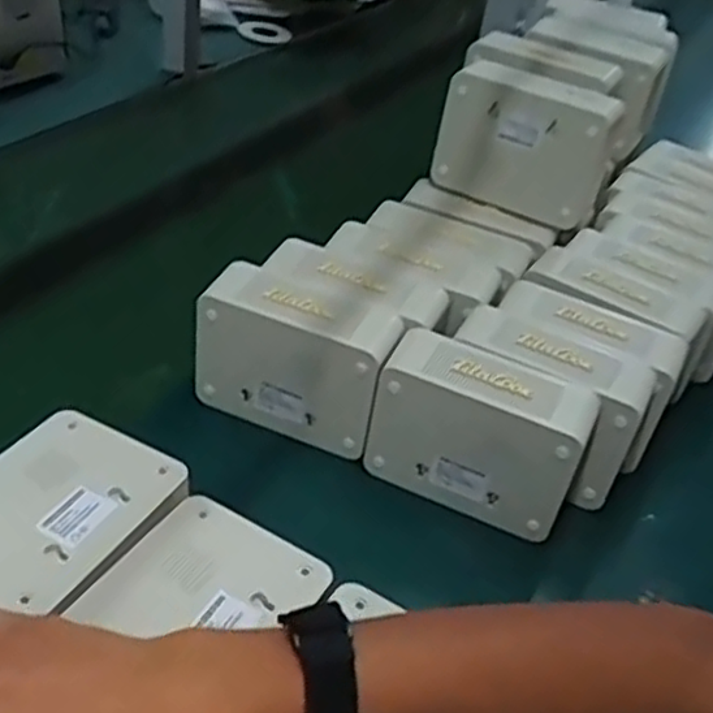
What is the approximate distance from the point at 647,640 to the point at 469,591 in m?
0.33

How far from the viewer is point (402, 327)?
0.59m

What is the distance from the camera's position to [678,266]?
713mm

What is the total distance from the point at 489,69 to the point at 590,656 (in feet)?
1.64

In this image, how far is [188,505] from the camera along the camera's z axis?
0.50 meters

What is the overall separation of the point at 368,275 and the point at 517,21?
0.47 meters

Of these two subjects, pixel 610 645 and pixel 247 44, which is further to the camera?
pixel 247 44

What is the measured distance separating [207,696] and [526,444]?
27.5cm

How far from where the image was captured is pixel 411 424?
0.57 metres

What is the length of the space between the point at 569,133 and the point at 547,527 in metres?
0.32

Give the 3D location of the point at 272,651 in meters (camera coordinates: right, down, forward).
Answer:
(-0.035, 0.122, 0.352)

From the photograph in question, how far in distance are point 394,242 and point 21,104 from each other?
61.3 cm

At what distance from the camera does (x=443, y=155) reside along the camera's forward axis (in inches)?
29.03

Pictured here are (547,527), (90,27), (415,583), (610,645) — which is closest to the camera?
(610,645)

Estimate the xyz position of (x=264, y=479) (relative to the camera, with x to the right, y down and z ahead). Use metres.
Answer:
(-0.074, 0.100, 0.690)

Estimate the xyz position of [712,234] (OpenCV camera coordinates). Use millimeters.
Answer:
(320, -109, 778)

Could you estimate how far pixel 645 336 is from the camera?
62.4 cm

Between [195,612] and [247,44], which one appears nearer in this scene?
[195,612]

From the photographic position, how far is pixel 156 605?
0.44 m

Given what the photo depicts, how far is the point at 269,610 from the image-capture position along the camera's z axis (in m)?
0.45

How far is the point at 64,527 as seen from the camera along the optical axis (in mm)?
471

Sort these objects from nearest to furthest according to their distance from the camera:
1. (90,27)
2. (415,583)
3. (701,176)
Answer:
(415,583), (701,176), (90,27)
